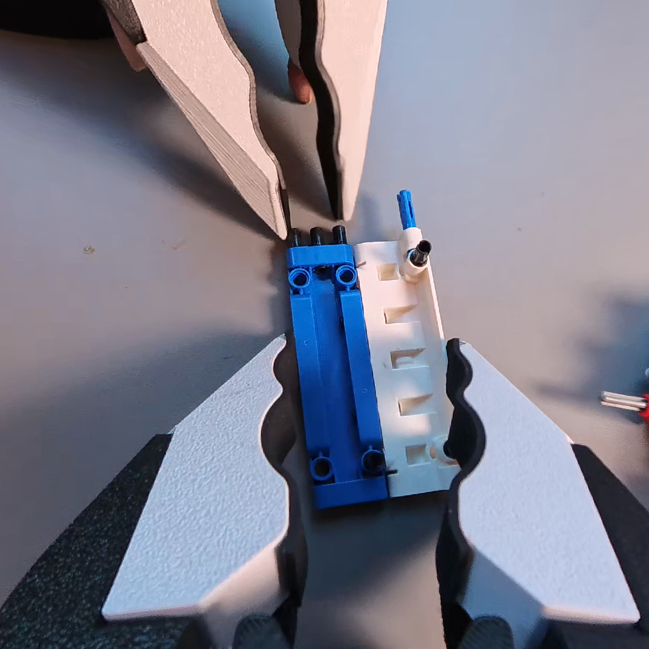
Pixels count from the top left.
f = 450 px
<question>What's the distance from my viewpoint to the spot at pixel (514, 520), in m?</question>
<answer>0.067 m</answer>
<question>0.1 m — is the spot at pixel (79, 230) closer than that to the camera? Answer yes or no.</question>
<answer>no</answer>
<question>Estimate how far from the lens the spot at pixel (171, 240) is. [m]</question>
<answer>0.172 m</answer>
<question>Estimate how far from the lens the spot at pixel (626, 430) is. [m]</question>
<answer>0.146 m</answer>
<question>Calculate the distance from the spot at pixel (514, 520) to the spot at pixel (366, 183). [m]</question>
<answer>0.144 m</answer>
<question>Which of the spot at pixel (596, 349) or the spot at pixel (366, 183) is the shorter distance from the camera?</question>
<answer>the spot at pixel (596, 349)</answer>
